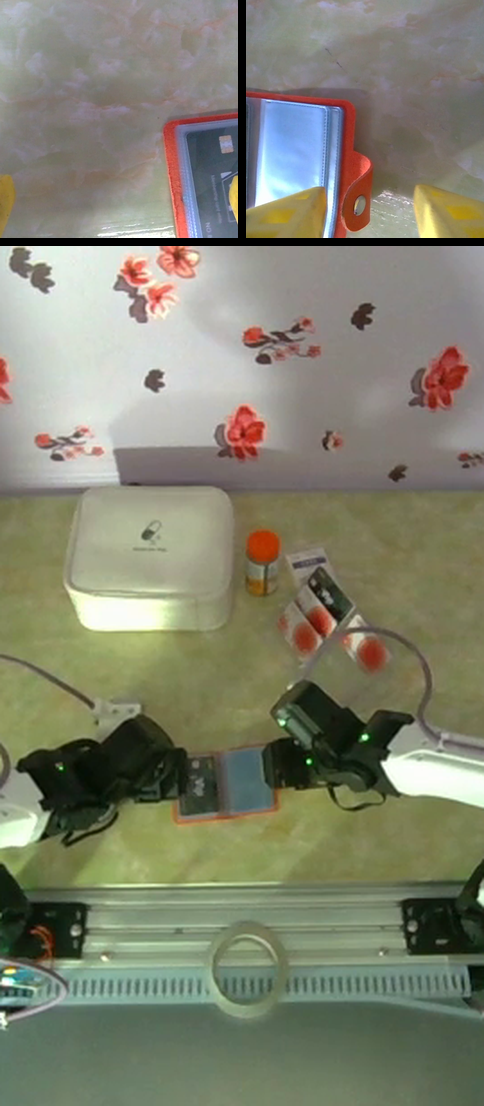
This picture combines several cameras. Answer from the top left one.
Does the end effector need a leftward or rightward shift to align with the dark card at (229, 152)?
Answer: I'm going with right.
